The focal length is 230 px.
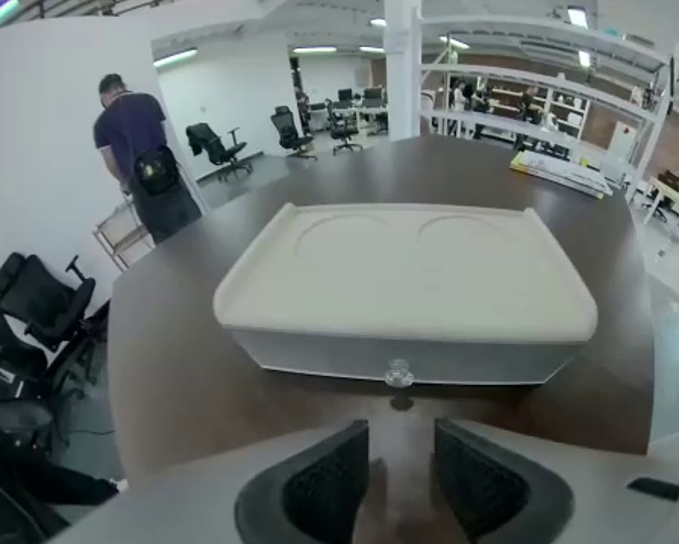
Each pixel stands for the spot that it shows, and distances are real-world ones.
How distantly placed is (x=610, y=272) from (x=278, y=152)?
238.65 inches

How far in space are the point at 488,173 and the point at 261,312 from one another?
2.001 ft

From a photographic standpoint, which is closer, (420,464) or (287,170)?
(420,464)

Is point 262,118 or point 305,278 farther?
point 262,118

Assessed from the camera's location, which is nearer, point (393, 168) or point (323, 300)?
point (323, 300)

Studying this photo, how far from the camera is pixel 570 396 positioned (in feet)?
0.357

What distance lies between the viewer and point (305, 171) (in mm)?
643

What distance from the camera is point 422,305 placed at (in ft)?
0.408

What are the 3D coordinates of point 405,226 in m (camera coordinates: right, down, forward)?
(0.053, -0.039, 0.186)

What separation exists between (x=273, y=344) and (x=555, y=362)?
19.6 centimetres

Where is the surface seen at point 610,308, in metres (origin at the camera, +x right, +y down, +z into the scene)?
(0.317, 0.029, 0.151)

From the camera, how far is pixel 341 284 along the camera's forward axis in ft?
0.493

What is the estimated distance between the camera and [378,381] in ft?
0.537

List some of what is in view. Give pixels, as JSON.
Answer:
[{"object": "person", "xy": [138, 138]}, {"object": "small clear knob", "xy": [399, 375]}]

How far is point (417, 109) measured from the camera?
2.067 metres

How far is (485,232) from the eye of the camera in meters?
0.162

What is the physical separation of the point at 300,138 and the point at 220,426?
5.352 metres

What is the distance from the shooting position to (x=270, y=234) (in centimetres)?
20.8
